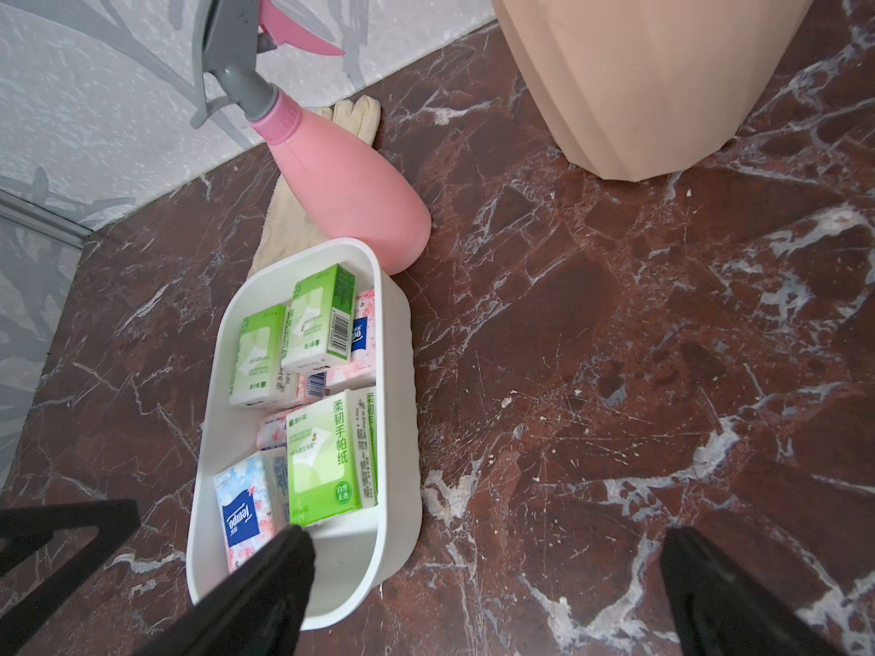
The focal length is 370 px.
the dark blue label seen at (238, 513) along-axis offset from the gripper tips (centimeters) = 11
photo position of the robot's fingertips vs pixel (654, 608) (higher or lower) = higher
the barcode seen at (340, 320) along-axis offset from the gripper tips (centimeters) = 20
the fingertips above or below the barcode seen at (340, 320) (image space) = below
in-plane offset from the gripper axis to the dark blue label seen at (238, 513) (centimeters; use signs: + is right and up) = -18, -14
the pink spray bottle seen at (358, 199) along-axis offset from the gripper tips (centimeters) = 23
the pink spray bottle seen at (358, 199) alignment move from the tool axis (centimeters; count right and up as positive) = -10, +5
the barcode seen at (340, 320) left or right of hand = left
